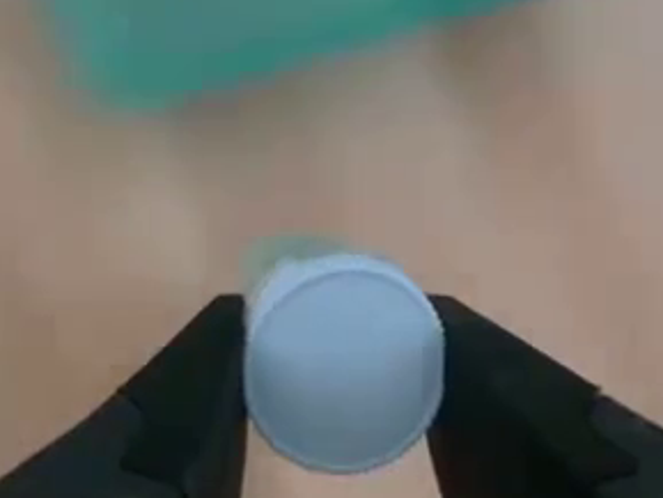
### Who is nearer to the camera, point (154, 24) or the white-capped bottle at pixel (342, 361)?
The white-capped bottle at pixel (342, 361).

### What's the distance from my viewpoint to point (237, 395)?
8.5 cm.

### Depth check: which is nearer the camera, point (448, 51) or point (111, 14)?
Point (111, 14).

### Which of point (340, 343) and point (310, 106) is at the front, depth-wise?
Point (340, 343).

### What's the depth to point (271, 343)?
8.6 cm.

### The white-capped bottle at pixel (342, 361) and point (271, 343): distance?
0.9 cm.

